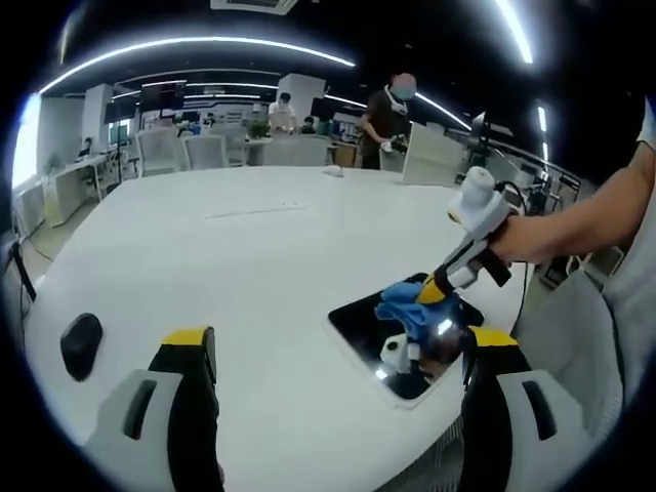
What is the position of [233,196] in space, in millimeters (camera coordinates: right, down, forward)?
(-367, -171, 698)

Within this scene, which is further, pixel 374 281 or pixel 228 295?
pixel 374 281

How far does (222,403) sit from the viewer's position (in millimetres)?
157

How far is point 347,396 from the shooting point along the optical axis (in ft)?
0.643

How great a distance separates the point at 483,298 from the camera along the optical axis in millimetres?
384

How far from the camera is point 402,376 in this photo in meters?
0.220

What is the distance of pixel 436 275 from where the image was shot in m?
0.285

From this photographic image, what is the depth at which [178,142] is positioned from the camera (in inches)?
53.48

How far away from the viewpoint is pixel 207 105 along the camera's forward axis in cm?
364.6

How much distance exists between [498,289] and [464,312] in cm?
19.1

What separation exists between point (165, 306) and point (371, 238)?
48.5cm

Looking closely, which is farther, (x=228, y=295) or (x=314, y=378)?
(x=228, y=295)

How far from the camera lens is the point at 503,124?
3216 millimetres

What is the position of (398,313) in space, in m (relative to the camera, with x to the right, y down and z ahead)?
(0.087, 0.097, 0.289)

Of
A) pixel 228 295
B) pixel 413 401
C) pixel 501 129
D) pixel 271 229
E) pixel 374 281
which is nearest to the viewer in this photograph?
pixel 413 401

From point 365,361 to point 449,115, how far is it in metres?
5.485

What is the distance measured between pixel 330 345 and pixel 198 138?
6.299 ft

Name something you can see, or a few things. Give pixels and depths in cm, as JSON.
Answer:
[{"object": "table", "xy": [246, 256], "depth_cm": 39.5}]
